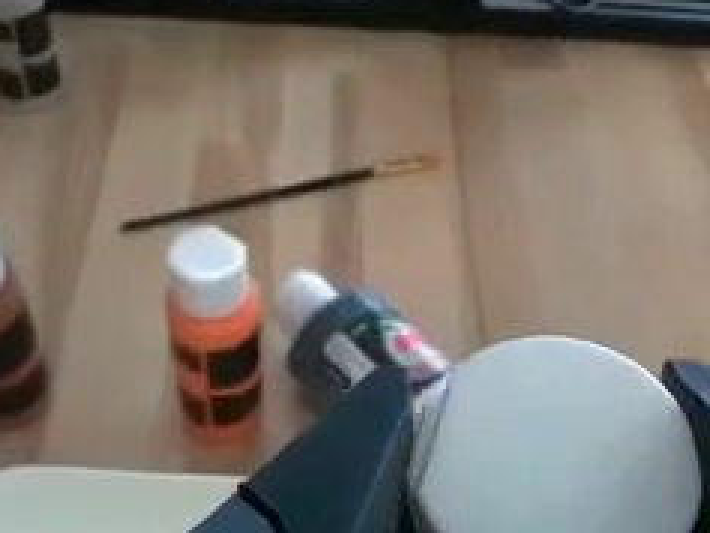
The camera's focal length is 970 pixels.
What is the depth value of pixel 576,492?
8.4 cm
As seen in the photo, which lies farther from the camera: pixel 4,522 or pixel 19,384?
pixel 19,384
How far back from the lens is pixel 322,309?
40.1 cm
